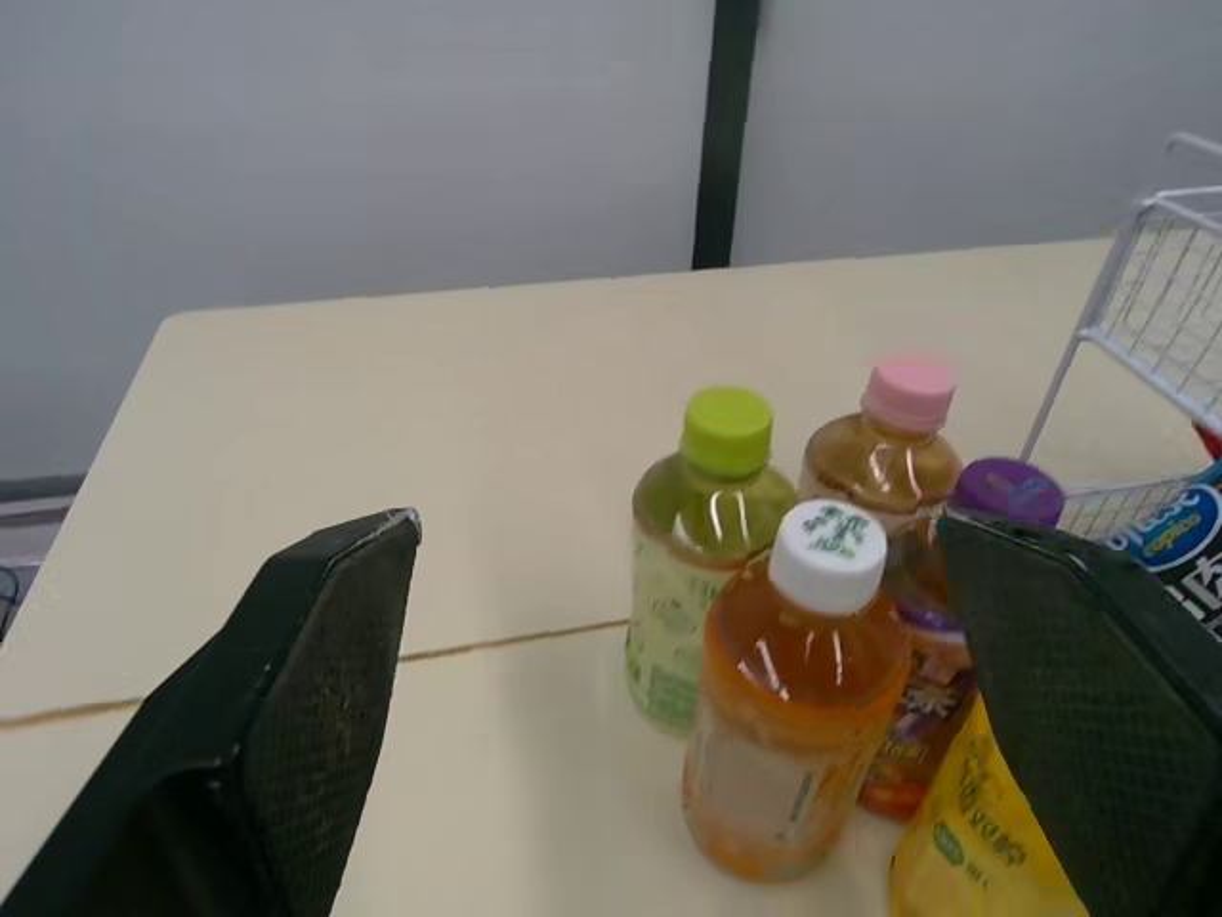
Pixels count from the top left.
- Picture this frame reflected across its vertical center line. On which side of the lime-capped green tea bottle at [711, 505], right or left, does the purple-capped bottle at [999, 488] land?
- Left
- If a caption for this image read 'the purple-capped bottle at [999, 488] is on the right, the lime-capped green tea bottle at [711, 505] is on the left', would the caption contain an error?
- No
